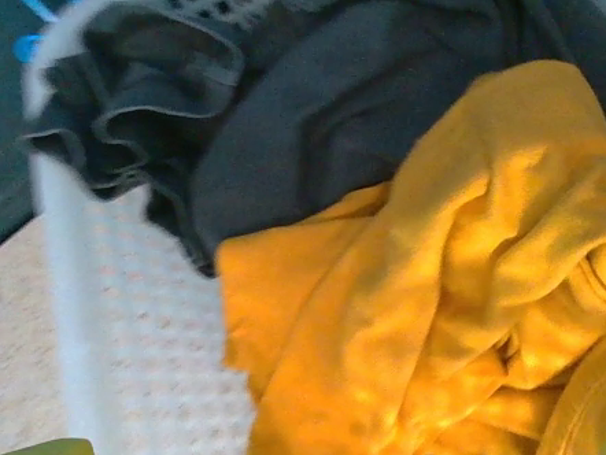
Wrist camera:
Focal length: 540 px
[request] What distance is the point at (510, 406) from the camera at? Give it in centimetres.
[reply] 19.9
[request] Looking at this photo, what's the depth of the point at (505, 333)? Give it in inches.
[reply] 6.6
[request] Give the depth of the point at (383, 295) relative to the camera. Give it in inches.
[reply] 7.2
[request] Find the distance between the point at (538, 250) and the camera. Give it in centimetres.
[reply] 14.6
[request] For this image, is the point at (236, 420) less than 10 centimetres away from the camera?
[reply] no
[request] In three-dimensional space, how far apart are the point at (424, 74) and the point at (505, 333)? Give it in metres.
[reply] 0.099
